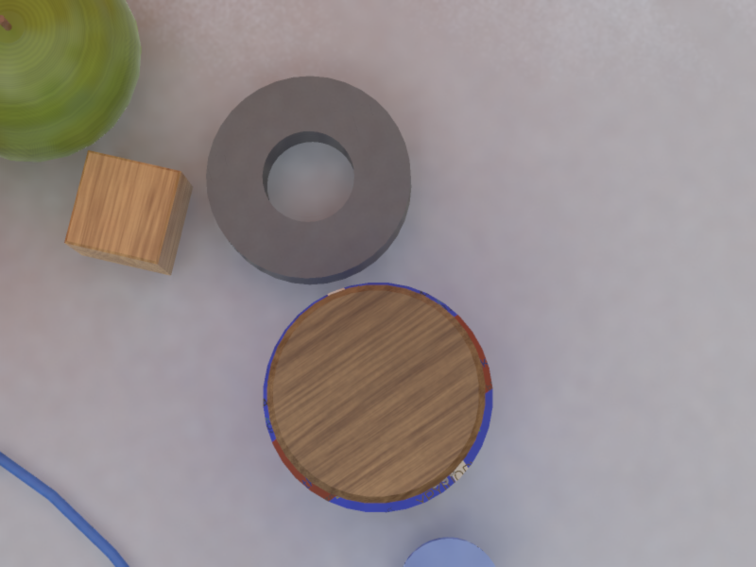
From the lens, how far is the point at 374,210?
0.611 metres

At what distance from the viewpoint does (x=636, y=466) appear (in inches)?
24.30

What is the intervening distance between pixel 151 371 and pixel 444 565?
12.5cm

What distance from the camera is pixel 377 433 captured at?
0.519 meters

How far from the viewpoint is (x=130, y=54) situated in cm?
59.6

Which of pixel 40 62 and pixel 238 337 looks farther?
pixel 238 337

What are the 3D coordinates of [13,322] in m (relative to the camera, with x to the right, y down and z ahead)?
(-0.130, 0.014, 0.629)

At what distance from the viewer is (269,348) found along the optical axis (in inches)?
24.63

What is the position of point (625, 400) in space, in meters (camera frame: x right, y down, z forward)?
(0.087, 0.041, 0.620)

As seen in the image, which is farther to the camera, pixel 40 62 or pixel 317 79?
pixel 317 79

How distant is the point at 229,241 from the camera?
0.611m

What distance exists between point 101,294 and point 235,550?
0.336 feet

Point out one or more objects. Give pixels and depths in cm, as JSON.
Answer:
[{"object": "jar", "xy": [377, 397], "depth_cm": 52.0}]

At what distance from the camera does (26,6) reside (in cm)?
57.3

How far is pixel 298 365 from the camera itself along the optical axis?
52.2 centimetres

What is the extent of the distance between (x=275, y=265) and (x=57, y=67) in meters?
0.100

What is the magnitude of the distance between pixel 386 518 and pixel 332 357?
114mm
